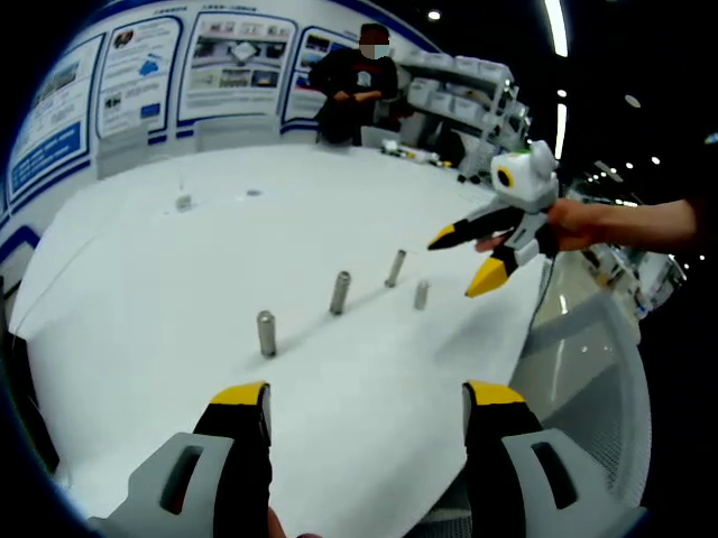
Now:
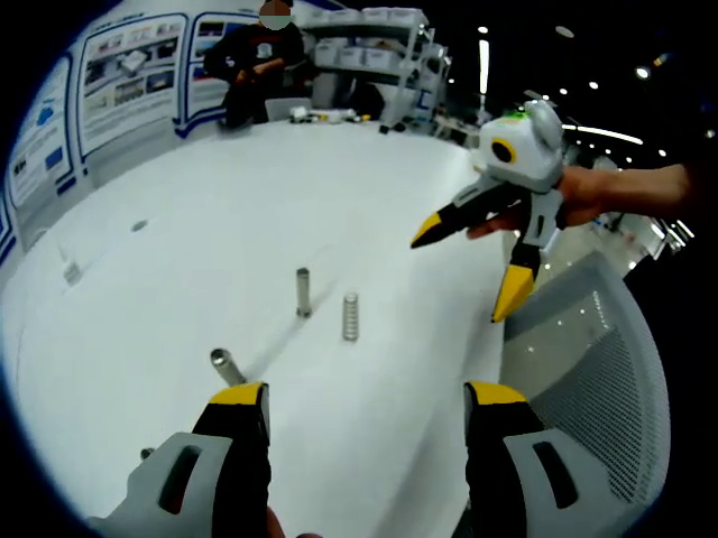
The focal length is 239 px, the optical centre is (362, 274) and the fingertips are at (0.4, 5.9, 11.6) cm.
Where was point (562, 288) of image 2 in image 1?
[571, 318]
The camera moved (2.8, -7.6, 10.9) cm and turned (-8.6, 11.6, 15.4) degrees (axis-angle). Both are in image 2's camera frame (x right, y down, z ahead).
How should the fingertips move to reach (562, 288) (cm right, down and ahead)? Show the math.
Same point in image 1: (571, 318)
Lens distortion: too large to triangulate
Estimated depth ≈ 21.9 cm
Right of the camera ≈ 24.8 cm
Down from the camera ≈ 1.8 cm
Offset = (right, down, depth) - fingertips = (24.8, 1.8, 21.9) - (0.4, 5.9, 11.6) = (24.4, -4.1, 10.3) cm
If I closed now, would that point be between the fingertips? no
